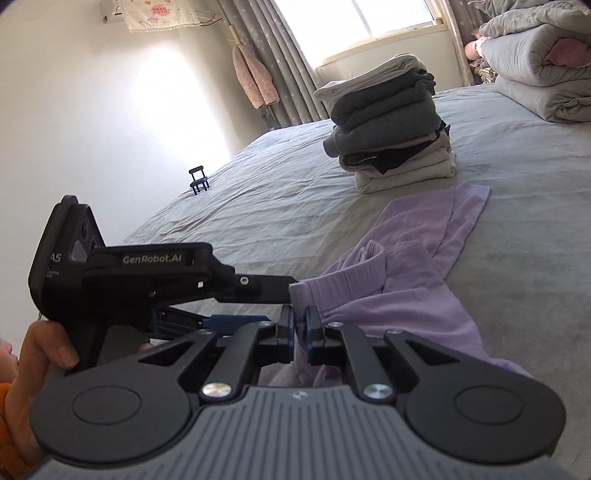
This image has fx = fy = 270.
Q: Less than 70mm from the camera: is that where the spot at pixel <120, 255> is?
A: no
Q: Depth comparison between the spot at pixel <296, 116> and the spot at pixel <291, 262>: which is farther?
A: the spot at pixel <296, 116>
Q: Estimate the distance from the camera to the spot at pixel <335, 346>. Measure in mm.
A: 88mm
